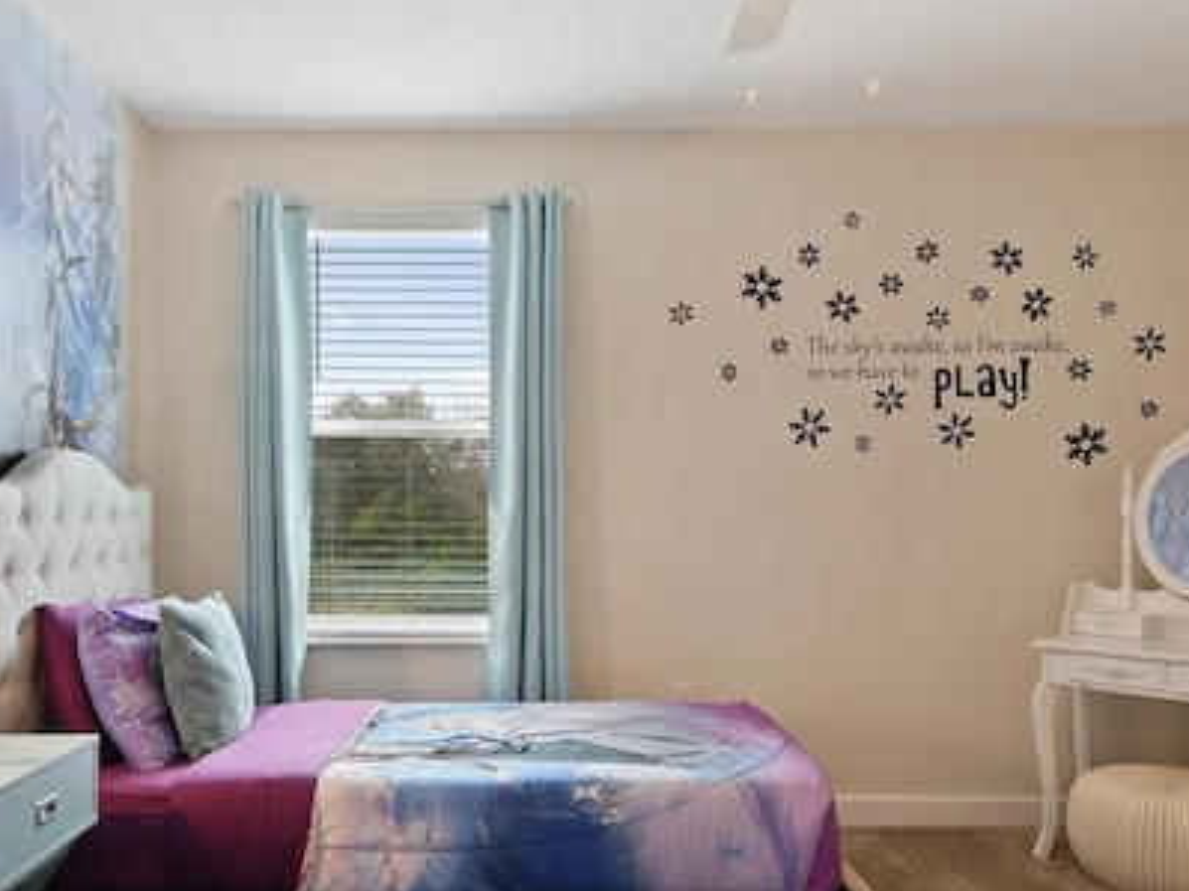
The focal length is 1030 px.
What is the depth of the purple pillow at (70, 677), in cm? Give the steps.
Edges: (61, 605), (72, 731)
Physical span ~ 31.8 cm
Span in the image = sqrt((72 - 61)**2 + (731 - 605)**2) = 126 px
Distance = focal length * physical span / span in the image = 1030 * 31.8 / 126 = 260.0 cm
